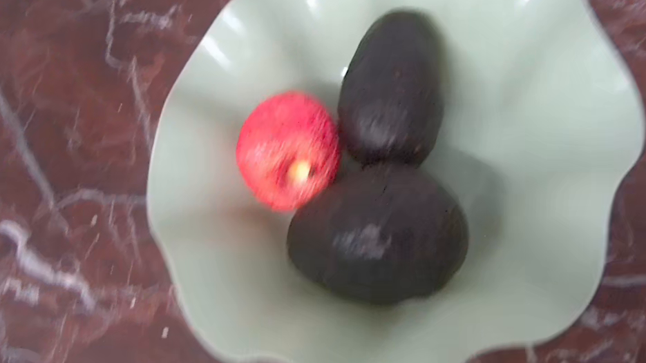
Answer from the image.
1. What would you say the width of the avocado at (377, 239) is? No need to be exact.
0.08 meters
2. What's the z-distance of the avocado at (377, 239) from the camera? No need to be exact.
0.20 meters
